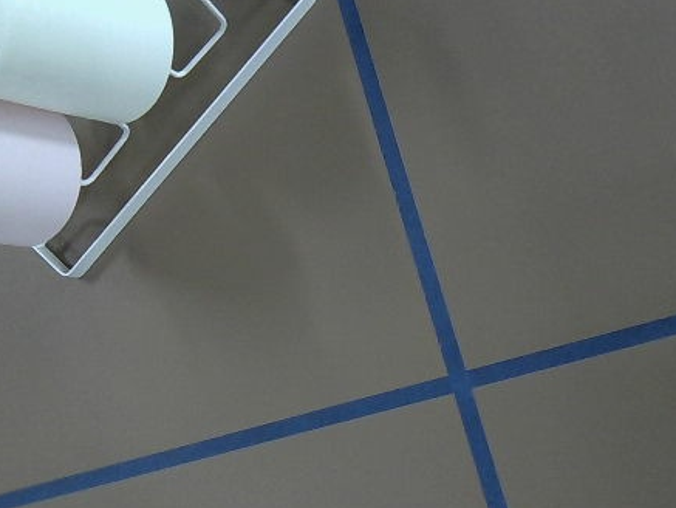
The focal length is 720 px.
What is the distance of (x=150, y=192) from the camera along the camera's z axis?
43.5 centimetres

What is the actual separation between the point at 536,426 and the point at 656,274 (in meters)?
0.102

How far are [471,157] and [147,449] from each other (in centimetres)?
25.3

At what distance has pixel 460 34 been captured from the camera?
41.1 cm

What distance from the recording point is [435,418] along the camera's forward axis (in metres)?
0.391

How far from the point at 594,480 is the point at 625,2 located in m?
0.257

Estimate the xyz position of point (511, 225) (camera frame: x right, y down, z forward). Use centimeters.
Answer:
(9.5, -1.6, 39.4)

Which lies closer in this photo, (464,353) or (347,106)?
(464,353)

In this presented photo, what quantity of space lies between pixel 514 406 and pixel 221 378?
166mm

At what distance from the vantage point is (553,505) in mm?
375

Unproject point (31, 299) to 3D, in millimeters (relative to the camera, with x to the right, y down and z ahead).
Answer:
(-190, 28, 447)

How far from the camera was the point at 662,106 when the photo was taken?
0.385 metres

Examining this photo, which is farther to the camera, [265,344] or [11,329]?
[11,329]

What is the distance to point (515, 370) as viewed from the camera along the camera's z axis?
38.5 centimetres

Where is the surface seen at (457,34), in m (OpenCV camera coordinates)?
(0.068, -0.124, 0.411)

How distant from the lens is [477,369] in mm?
389

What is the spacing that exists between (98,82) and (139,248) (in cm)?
13.4

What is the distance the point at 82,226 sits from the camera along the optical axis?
0.443 meters

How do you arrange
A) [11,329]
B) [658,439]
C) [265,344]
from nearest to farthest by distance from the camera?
1. [658,439]
2. [265,344]
3. [11,329]

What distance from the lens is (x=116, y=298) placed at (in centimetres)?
43.6

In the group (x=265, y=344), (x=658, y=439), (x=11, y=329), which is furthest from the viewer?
(x=11, y=329)

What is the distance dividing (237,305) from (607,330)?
0.205 meters

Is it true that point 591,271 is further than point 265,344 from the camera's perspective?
No
